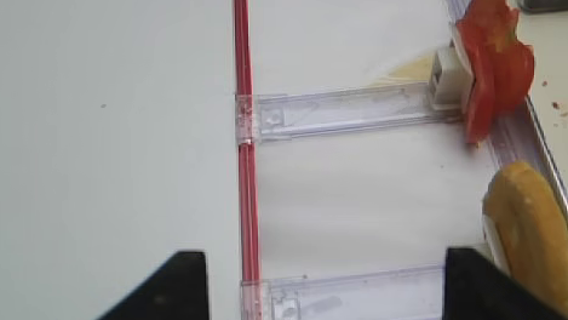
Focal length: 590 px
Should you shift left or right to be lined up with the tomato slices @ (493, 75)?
Should be right.

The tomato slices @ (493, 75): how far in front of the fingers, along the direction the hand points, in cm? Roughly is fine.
I'd say 25 centimetres.

